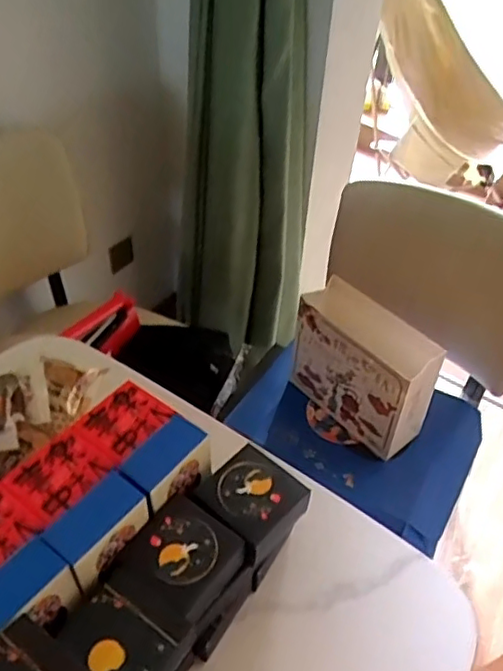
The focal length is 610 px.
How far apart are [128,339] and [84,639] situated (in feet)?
2.867

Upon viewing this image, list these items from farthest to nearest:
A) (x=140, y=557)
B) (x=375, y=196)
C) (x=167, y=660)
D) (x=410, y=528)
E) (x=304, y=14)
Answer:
(x=304, y=14)
(x=375, y=196)
(x=410, y=528)
(x=140, y=557)
(x=167, y=660)

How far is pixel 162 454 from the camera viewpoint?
0.598 meters

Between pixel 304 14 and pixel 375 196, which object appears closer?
pixel 375 196

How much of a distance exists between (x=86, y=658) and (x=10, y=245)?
98.3cm

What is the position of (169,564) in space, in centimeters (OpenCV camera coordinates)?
(-7.4, 20.8, 54.9)

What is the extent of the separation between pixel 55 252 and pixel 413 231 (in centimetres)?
75.9

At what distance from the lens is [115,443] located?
2.038 ft

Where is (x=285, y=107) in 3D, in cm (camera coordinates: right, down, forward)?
(7.6, -50.9, 137.0)

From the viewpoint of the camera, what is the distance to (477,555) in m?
1.456

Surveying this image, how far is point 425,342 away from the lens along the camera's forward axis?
38.74 inches

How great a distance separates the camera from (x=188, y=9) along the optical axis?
1.330 m

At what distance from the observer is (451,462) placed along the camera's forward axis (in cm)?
110.6

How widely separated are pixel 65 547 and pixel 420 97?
219.7cm

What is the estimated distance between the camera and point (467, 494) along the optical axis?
154.6 centimetres

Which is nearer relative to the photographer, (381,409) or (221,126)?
(381,409)

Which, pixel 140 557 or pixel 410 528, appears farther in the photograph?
pixel 410 528

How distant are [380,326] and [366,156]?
1.749 m

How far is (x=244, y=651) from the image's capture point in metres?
0.619

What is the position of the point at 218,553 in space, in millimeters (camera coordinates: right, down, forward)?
(-30, 202, 560)

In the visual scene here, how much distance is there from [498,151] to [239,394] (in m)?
1.665

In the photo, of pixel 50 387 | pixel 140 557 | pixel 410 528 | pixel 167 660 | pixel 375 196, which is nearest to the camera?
pixel 167 660

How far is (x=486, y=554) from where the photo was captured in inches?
57.13
